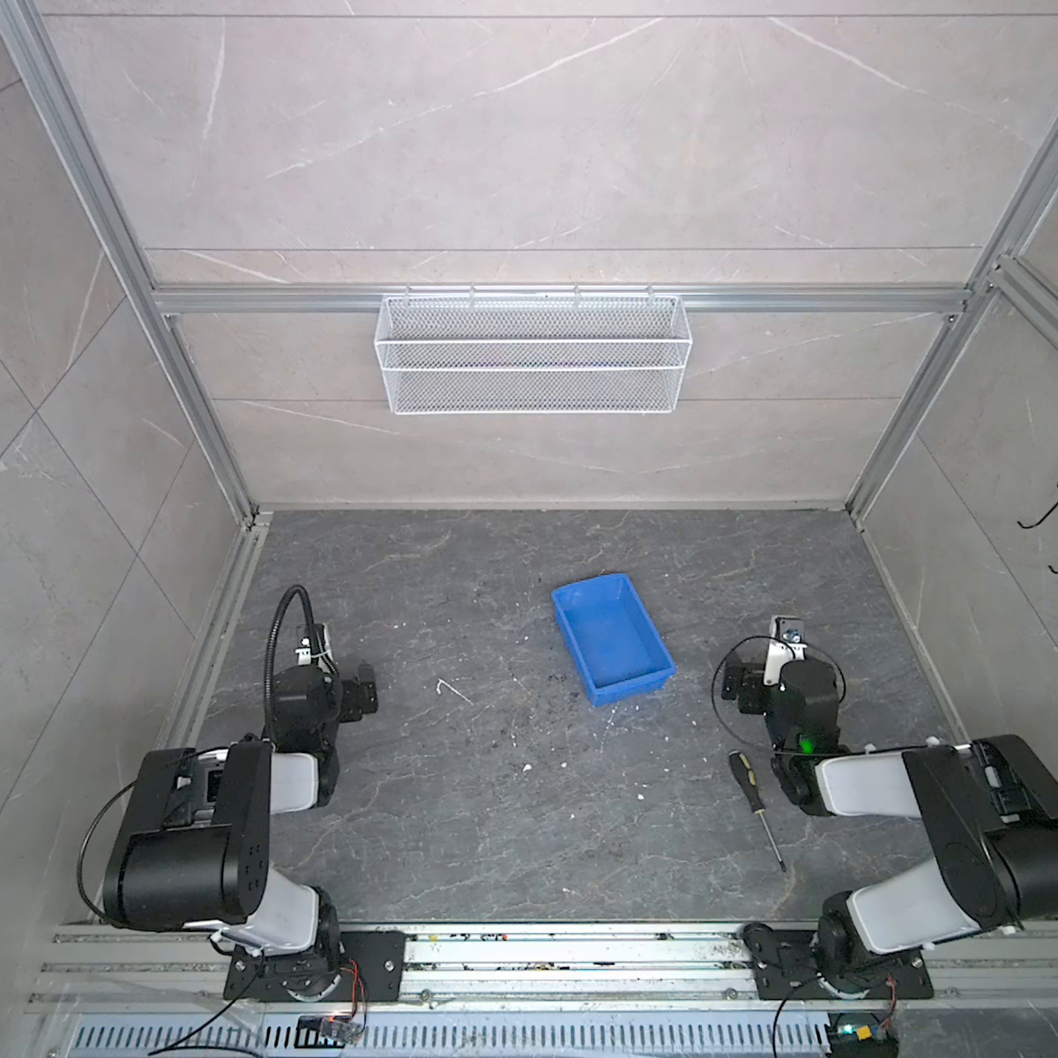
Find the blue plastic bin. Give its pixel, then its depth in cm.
(614, 643), 100.7 cm
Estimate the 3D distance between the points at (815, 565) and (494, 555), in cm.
57.8
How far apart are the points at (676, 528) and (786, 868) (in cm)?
59.8
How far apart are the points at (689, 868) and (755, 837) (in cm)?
10.1
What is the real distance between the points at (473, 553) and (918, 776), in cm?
79.7
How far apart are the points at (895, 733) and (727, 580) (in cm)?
34.4
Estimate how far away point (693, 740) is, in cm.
93.5
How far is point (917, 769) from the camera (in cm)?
50.8
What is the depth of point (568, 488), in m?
1.242
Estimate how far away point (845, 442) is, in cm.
116.8
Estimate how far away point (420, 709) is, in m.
0.967
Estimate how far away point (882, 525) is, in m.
1.277
